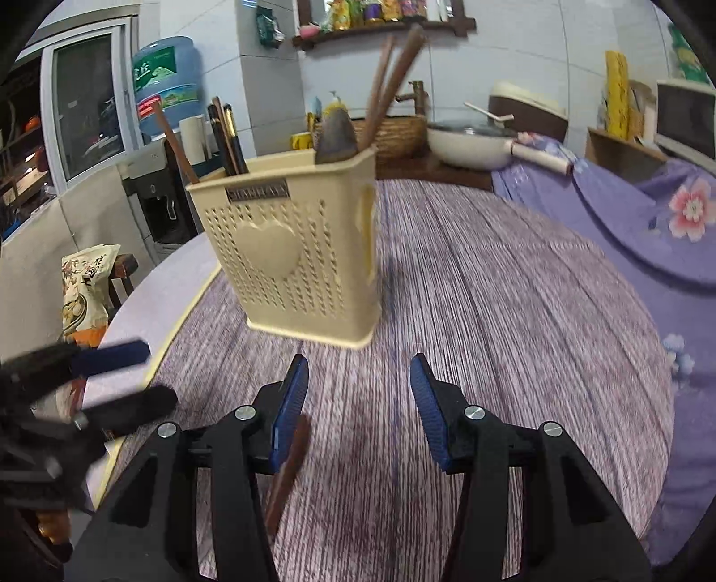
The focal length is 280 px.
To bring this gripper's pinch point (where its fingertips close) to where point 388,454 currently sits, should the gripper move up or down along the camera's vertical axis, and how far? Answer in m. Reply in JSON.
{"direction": "down", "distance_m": 0.074}

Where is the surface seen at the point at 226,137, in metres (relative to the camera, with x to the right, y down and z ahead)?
(-0.124, -0.143, 0.210)

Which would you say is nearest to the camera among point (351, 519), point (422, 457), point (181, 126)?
point (351, 519)

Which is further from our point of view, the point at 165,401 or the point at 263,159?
the point at 263,159

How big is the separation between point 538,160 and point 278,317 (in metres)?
0.693

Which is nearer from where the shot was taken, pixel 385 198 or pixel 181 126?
pixel 385 198

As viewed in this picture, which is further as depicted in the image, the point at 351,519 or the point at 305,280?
the point at 305,280

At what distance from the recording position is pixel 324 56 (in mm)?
900

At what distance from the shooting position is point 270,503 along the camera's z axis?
0.127 m

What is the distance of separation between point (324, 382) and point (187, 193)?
0.916 meters

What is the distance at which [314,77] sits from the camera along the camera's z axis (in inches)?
38.54

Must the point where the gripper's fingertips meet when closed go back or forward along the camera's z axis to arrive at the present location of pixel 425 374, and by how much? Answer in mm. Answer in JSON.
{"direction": "back", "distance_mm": 25}

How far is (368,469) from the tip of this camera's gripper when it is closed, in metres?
0.084

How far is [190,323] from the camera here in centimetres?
28.4

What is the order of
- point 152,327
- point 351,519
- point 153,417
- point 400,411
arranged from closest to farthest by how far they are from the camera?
point 153,417, point 351,519, point 400,411, point 152,327

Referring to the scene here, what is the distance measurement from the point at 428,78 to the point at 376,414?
1.192 metres

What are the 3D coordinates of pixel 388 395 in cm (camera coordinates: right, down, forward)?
(2.3, 8.1, 19.6)

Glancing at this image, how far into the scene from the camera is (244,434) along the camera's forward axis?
69 mm

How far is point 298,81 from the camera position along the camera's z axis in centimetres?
98.3

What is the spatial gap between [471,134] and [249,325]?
685 mm

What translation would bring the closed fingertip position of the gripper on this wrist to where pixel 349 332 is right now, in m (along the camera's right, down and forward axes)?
(-0.008, 0.000, 0.101)

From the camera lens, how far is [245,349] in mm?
247

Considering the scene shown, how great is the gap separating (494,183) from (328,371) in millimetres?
673

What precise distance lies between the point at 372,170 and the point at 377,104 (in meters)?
0.049

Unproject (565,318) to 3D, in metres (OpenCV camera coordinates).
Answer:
(0.217, 0.031, 0.226)

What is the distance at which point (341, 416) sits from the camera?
186 millimetres

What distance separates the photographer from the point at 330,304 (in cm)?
21.4
